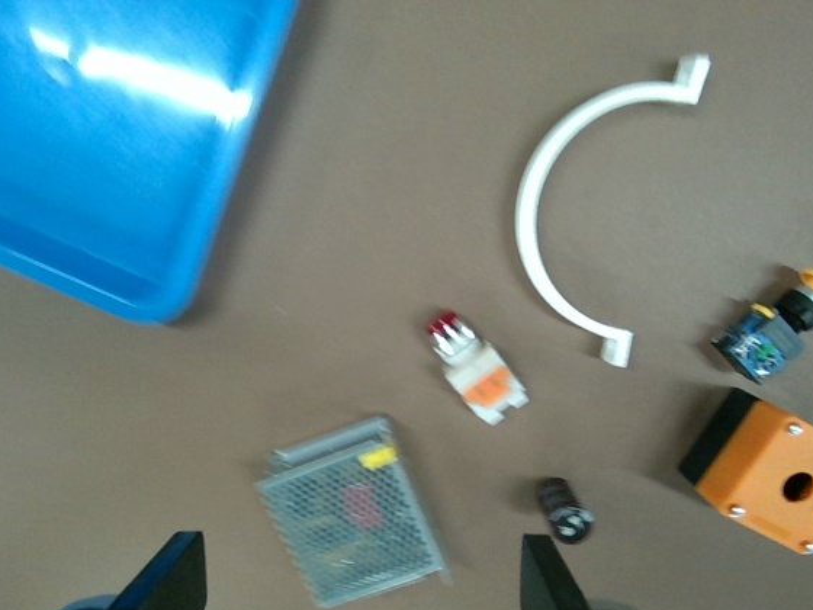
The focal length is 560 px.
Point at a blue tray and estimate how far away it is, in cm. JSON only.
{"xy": [92, 122], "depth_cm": 37.4}
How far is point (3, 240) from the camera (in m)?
0.37
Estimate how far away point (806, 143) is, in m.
0.37
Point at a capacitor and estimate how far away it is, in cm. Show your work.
Position in the image: (569, 519)
Endpoints: (540, 482), (583, 538)
Span in pixels = √((583 − 540)² + (538 − 482)²) = 71 px
Physical span ≈ 4.9 cm
Depth = focal length × physical span / span in pixels = 560 × 4.9 / 71 = 38.6 cm
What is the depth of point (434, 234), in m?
0.39
